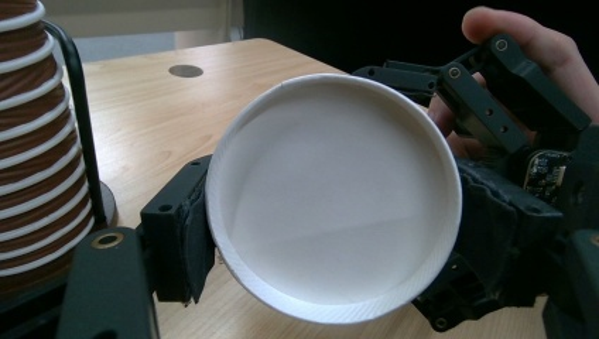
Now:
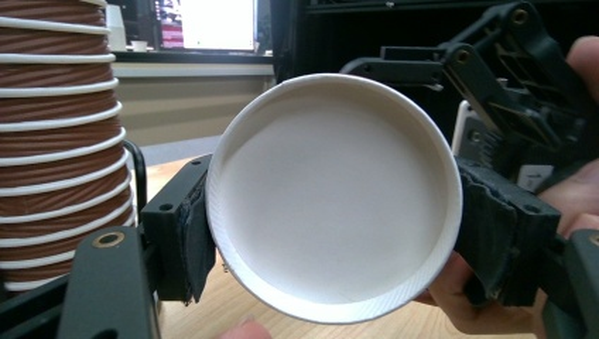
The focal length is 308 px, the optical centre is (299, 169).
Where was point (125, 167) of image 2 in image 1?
[51, 58]
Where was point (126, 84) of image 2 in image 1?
out of view
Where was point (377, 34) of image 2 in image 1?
out of view
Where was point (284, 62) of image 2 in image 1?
out of view
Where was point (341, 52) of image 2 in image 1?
out of view
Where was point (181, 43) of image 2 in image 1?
out of view
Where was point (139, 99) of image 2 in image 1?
out of view
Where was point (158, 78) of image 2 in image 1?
out of view
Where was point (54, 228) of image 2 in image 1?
out of view
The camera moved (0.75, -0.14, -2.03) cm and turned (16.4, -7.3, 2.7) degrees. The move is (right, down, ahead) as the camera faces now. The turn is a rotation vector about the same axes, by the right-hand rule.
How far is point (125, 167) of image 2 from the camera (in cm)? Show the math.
Same point in image 1: (51, 58)
Lens distortion: small
Without the rotation = (51, 58) rotated by (-16.4, 7.3, -2.7) degrees = (118, 165)
Parallax in x = 118 - 125 = -7 px, too small to triangulate
Depth ≈ 19.5 cm
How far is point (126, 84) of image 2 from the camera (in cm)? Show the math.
Same point in image 1: out of view, so can't triangulate
Depth ≈ 145.6 cm
